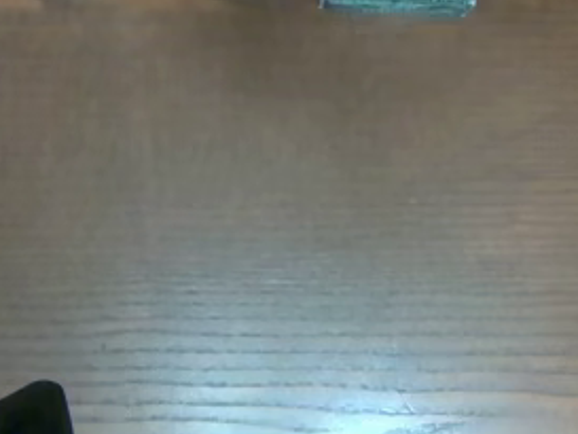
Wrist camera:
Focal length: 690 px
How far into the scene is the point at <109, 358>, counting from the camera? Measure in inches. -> Maybe 12.0 inches.
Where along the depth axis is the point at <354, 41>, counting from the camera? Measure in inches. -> Maybe 11.4 inches.
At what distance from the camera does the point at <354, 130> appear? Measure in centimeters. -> 29.2 centimeters or so.
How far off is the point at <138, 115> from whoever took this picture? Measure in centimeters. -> Approximately 29.6 centimeters.
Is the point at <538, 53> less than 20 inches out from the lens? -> yes
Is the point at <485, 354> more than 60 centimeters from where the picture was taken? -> no
